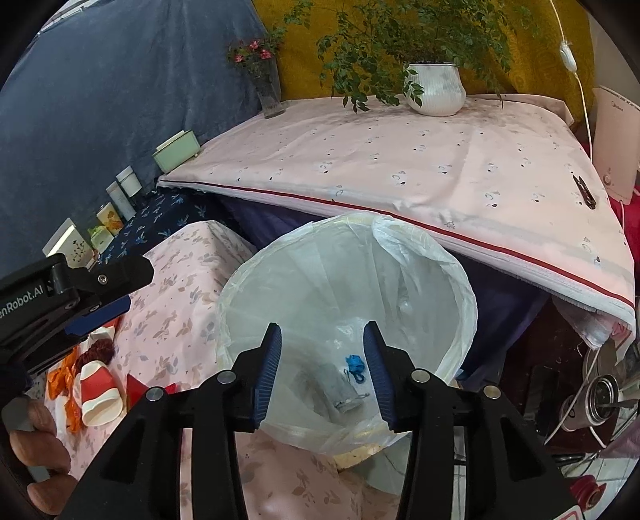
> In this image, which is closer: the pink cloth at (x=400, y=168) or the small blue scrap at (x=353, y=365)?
It's the pink cloth.
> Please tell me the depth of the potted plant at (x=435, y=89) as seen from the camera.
It's about 406 mm away.
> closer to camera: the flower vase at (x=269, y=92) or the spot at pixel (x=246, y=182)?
Closer: the spot at pixel (x=246, y=182)
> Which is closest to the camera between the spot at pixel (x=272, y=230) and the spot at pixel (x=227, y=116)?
Should be the spot at pixel (x=272, y=230).
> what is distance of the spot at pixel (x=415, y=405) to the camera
The camera is 67 mm from the spot at pixel (x=415, y=405).
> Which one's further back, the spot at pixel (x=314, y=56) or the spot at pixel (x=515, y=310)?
The spot at pixel (x=314, y=56) is the more distant one.
